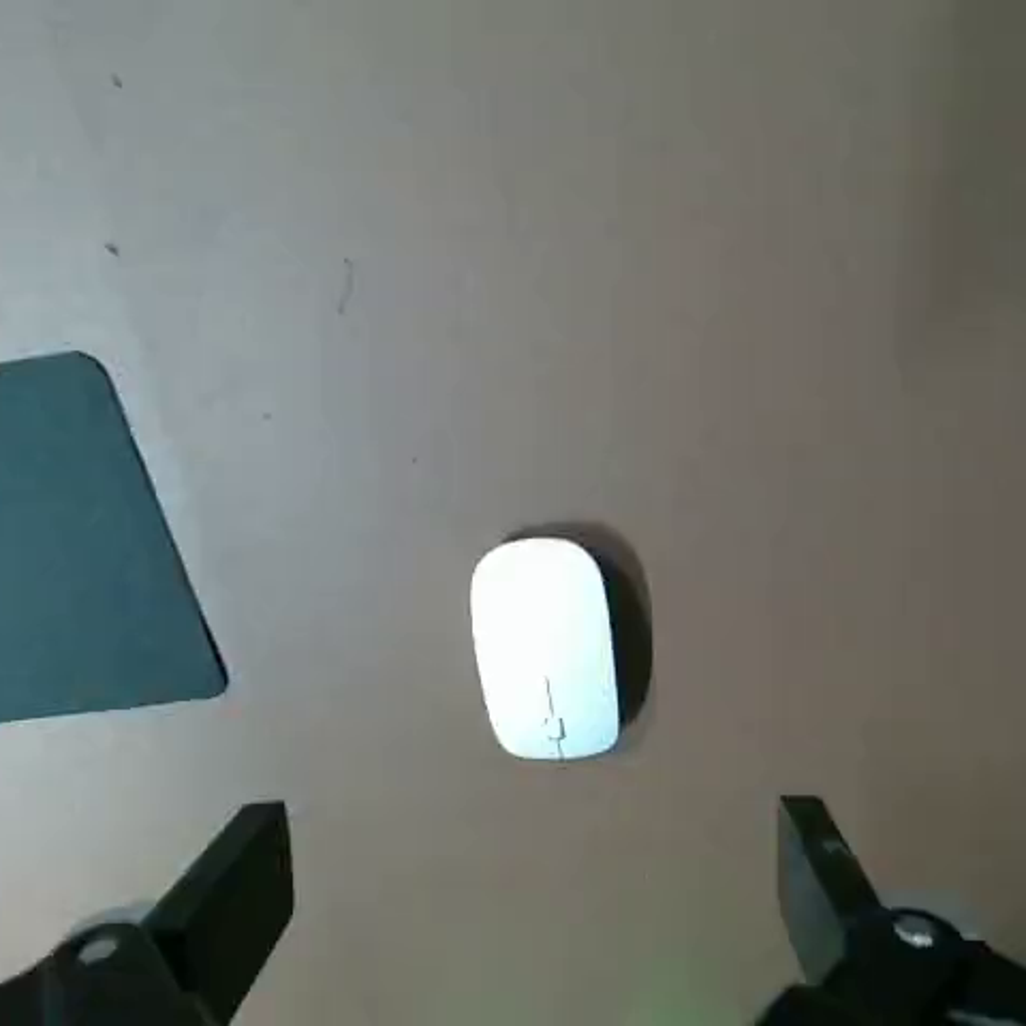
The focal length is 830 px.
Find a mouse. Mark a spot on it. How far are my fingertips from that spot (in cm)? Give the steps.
Where the fingertips would meet: at (540, 806), depth ≈ 15.6 cm
Mouse: at (537, 593), depth ≈ 34.3 cm
Ahead = object depth - fingertip depth = 34.3 - 15.6 = 18.7 cm
Right of the fingertips ≈ -1.2 cm
Down from the fingertips ≈ -2.3 cm
Distance = √(ahead² + right² + down²) = √(18.7² + (-1.2)² + (-2.3)²) = 18.9 cm
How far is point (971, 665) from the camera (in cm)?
36.9
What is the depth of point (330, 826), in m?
0.416
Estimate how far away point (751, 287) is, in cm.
30.3
